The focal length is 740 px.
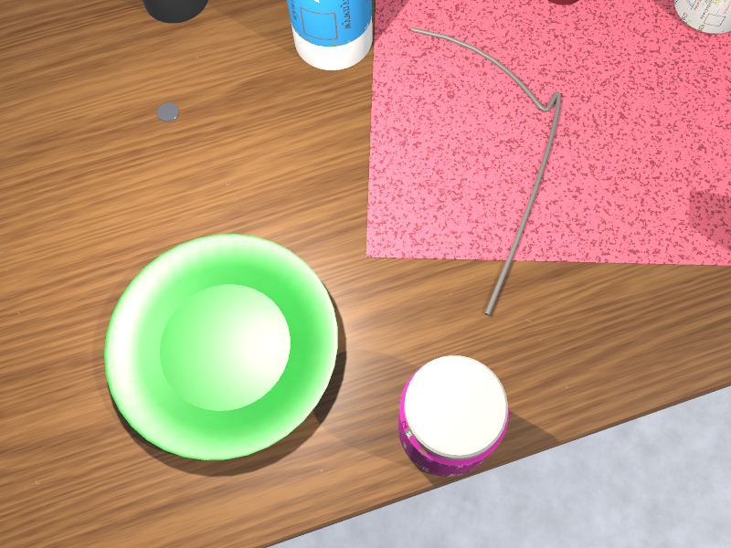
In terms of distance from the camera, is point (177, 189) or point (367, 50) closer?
point (177, 189)

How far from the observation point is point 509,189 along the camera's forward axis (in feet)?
2.467

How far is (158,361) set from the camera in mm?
692

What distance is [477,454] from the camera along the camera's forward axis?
1.820ft

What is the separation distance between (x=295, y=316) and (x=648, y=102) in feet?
1.441

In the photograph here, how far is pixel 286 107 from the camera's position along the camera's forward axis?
796 mm

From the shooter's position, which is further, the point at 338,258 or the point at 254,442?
the point at 338,258

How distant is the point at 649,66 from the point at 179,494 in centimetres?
65.3

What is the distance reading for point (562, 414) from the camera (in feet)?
2.196

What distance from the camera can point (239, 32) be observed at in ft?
2.737

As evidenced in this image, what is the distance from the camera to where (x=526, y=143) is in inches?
30.35

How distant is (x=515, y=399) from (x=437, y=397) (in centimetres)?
13.6

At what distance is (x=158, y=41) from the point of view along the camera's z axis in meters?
0.833

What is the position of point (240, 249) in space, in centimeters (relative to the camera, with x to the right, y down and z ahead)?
(-12.2, -2.4, 71.8)

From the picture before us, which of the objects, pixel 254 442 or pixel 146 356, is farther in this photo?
pixel 146 356

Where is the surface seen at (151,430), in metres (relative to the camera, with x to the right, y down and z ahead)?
(-0.191, 0.139, 0.654)

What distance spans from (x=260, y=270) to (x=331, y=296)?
73mm
